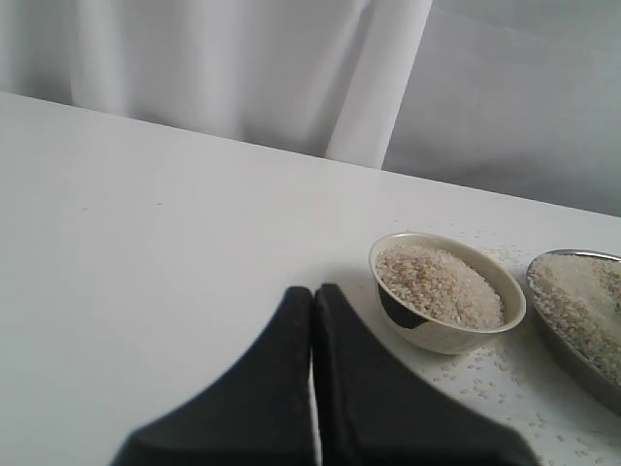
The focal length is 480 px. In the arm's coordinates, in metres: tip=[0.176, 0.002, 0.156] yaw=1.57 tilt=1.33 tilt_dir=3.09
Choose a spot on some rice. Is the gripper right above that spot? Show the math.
Rice: pixel (437, 285)
Going straight down, the gripper lands: below the picture
Error right in the picture ≈ 0.140 m
Error up in the picture ≈ 0.211 m
Picture right, in the arm's axes = (cos(yaw), sin(yaw)) = (cos(1.57), sin(1.57)) = (0.001, 1.000)
Picture up, in the arm's axes = (-sin(yaw), cos(yaw)) = (-1.000, 0.001)
Move = error right × picture right + error up × picture up = 0.140 × (0.001, 1.000) + 0.211 × (-1.000, 0.001) = (-0.211, 0.140) m
New position = tip + move = (0.176, 0.002) + (-0.211, 0.140) = (-0.035, 0.142) m
Length of the move = √((-0.211)² + 0.140²) = 0.253 m
Lined up (within 0.02 m)? 0.253 ≥ 0.02, so no
